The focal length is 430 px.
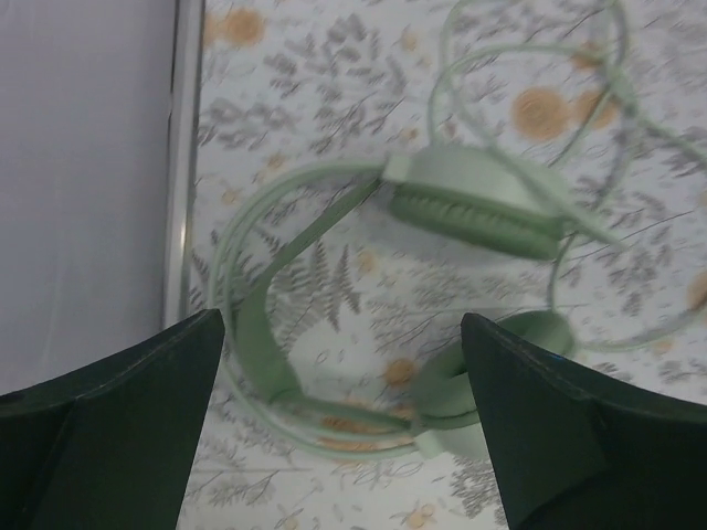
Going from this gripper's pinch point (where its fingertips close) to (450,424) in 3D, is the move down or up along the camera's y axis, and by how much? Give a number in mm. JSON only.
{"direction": "down", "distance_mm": 66}

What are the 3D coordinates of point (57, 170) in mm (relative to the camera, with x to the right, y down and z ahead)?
(-172, -59, 256)

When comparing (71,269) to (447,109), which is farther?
(447,109)

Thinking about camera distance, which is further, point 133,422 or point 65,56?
point 65,56

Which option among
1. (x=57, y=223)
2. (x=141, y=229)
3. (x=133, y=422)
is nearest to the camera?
(x=133, y=422)

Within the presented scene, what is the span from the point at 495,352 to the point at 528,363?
0.80 inches

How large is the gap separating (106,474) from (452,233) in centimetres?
18.9

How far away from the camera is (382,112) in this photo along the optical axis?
12.23 inches

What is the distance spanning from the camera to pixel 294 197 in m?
0.310

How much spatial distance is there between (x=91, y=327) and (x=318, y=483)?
18.5cm

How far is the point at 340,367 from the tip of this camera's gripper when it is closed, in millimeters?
167

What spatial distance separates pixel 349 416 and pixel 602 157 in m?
0.260

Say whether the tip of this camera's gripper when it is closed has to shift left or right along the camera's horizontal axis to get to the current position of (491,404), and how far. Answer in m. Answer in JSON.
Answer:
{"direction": "right", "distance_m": 0.042}

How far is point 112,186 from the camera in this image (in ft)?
0.895

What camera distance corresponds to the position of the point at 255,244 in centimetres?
31.0

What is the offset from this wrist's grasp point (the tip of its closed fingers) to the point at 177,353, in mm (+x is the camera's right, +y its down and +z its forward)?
(-41, 4, -39)

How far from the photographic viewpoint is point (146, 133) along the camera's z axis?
0.977 feet

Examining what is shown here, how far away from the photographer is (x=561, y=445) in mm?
81

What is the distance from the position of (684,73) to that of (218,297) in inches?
14.68

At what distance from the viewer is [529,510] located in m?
0.095

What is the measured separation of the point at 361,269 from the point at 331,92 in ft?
0.426

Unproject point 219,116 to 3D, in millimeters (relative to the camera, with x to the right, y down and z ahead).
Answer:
(-91, -110, 312)

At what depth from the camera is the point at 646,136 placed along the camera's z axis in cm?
30.9

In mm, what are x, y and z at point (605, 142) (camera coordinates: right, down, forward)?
(188, -91, 309)

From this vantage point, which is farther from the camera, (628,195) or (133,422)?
(628,195)

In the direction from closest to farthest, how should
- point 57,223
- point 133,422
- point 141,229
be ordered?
point 133,422
point 57,223
point 141,229

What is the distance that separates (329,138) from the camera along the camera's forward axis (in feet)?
1.020
